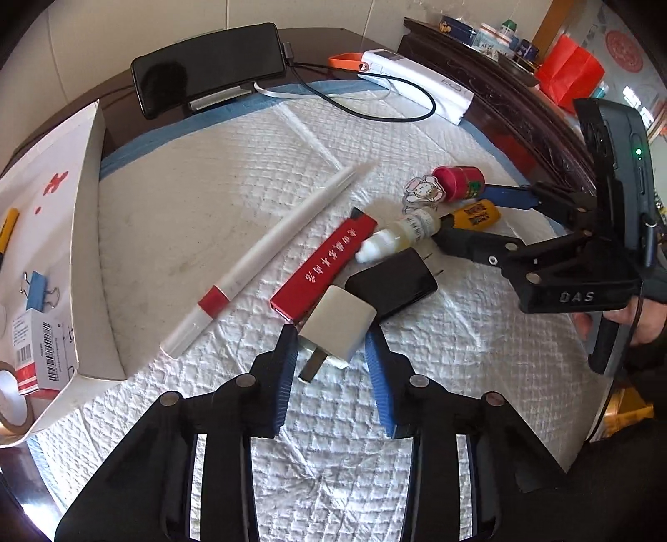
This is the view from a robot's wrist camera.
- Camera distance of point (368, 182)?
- 17.9 centimeters.
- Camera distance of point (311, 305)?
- 12.6 centimeters.
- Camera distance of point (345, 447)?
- 10.6 centimeters.
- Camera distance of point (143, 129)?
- 17.5 centimeters.
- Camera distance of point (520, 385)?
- 13.0 centimeters.
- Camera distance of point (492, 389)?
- 12.7 centimeters.
